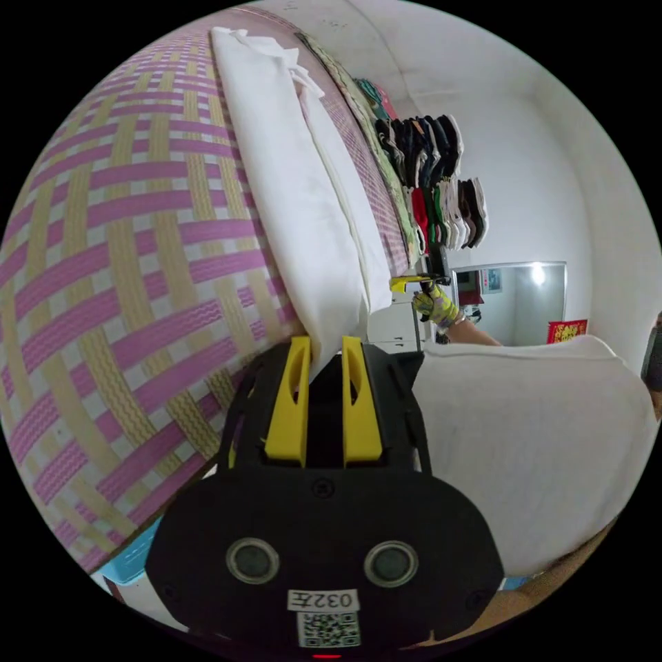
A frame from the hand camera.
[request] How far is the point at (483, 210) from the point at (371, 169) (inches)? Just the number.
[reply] 23
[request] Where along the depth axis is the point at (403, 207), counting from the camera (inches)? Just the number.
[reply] 32
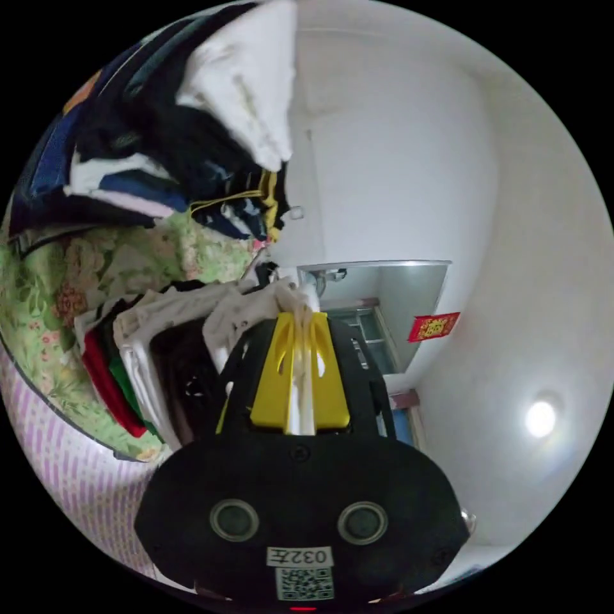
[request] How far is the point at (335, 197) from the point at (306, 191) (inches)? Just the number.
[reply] 10
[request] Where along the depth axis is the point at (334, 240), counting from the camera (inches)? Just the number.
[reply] 61
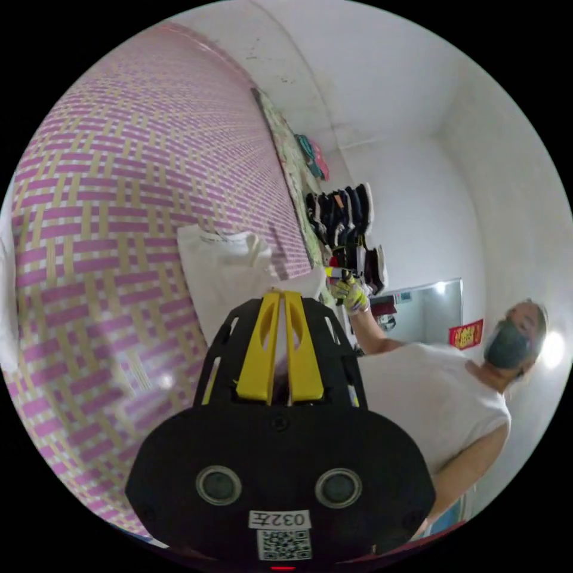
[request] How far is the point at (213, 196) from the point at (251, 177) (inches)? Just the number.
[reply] 12
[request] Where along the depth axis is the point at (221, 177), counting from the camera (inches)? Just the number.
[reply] 17
